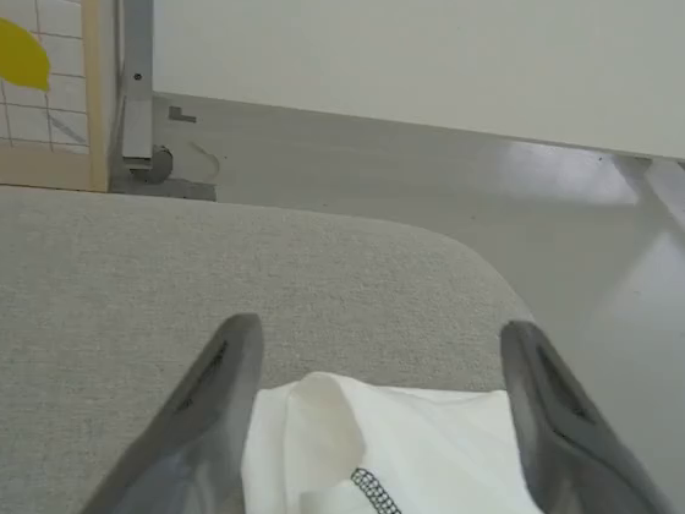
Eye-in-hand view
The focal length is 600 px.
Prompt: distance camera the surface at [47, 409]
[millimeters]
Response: 228mm

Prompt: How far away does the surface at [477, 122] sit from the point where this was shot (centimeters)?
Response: 111.9cm

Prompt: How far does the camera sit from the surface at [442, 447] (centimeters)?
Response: 22.9cm

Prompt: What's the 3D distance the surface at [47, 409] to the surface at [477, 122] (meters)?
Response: 1.010m

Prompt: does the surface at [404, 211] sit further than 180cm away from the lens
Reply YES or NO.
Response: NO

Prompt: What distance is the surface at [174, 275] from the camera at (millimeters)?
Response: 306mm

